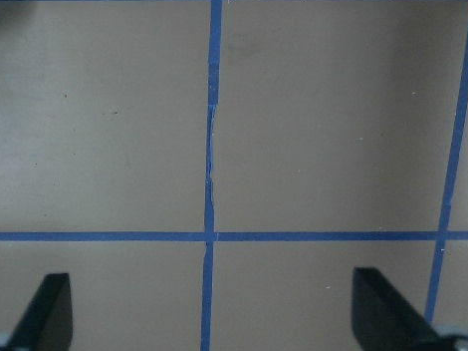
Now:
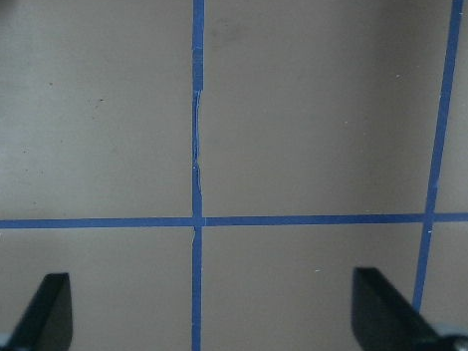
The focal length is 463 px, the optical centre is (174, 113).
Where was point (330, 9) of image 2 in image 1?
[347, 26]
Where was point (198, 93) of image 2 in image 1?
[213, 107]
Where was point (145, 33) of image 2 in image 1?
[162, 46]
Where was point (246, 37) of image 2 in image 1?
[263, 52]
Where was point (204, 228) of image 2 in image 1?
[216, 243]
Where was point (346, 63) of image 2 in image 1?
[362, 79]
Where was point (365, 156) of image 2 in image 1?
[380, 172]
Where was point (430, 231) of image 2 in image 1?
[443, 250]
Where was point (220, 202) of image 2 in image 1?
[233, 217]
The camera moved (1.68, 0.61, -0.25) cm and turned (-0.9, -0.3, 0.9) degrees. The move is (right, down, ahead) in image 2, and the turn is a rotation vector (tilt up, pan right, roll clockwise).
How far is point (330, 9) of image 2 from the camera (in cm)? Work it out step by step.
Same point in image 1: (347, 26)
Lens distortion: small
Without the rotation = (347, 26) rotated by (0.9, 0.3, -0.9) degrees = (349, 16)
Shift in x = 349 − 330 = 19 px
Pixels from centre = 349 − 174 = 175 px
Depth = (focal length × move right − pixels from centre × move ahead) ÷ shift = (463 × 1.68 − 175 × (-0.25)) ÷ 19 = (777.84 − (-43.75)) ÷ 19 = 821.59 ÷ 19 = 43.2 cm
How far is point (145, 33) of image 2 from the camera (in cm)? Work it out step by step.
Same point in image 1: (162, 46)
Lens distortion: small
Without the rotation = (162, 46) rotated by (0.9, 0.3, -0.9) degrees = (163, 39)
Shift in x = 163 − 145 = 18 px
Pixels from centre = 163 − 174 = -11 px
Depth = (focal length × move right − pixels from centre × move ahead) ÷ shift = (463 × 1.68 − (-11) × (-0.25)) ÷ 18 = (777.84 − 2.75) ÷ 18 = 775.09 ÷ 18 = 43.1 cm
